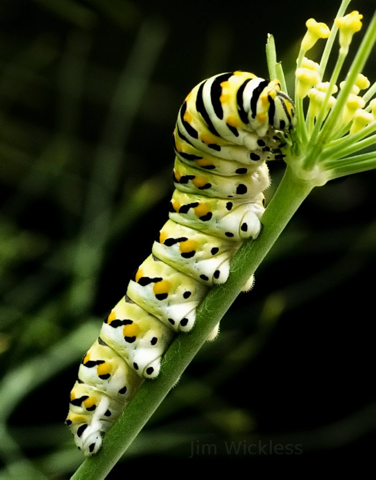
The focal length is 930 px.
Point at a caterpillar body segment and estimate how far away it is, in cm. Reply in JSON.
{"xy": [187, 240], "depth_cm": 8.4}
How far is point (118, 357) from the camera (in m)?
0.09
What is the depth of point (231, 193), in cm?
8.3
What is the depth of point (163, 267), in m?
0.09
